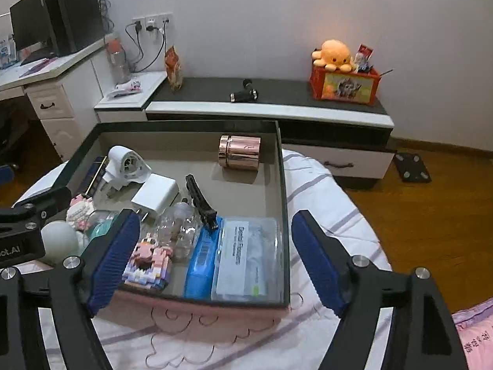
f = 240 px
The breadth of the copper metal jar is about 5.1 cm.
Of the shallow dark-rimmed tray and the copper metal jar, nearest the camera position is the shallow dark-rimmed tray.
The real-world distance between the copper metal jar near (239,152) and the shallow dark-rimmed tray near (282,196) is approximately 8.9 cm.
